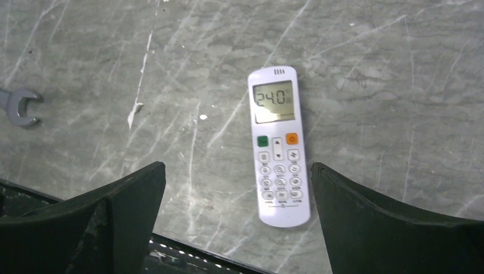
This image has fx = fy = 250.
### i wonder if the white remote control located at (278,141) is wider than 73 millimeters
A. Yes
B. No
B. No

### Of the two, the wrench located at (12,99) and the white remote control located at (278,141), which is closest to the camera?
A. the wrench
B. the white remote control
B. the white remote control

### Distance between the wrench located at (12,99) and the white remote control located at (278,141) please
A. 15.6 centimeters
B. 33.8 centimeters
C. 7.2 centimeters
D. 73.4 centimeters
B. 33.8 centimeters

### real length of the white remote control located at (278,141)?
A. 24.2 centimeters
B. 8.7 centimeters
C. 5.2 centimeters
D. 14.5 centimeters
D. 14.5 centimeters

